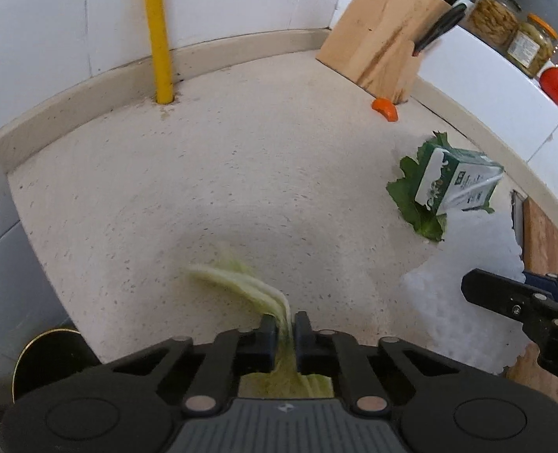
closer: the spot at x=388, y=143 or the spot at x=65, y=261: spot at x=65, y=261
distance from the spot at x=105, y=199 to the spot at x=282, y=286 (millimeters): 147
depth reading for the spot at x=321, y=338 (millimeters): 101
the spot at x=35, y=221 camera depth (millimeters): 168
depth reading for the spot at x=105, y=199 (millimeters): 194
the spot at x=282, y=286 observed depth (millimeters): 186
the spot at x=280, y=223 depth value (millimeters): 215
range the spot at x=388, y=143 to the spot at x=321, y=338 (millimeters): 290
